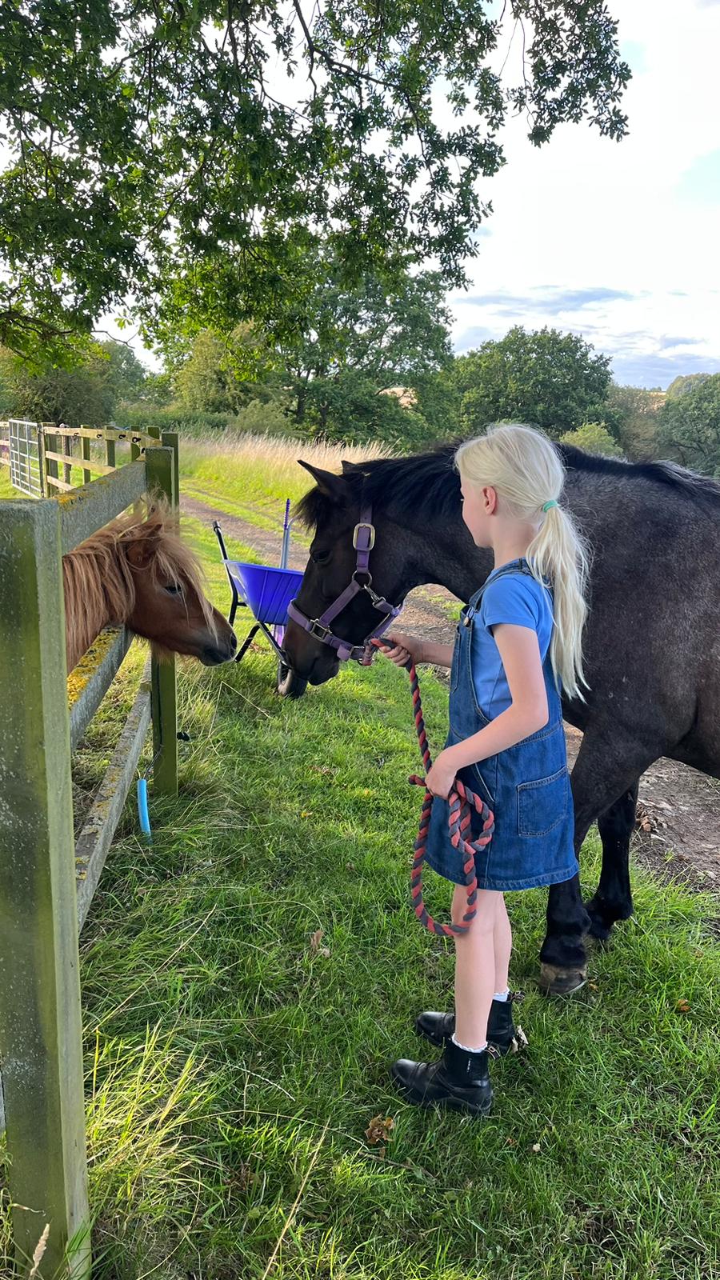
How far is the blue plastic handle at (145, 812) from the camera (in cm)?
291.0
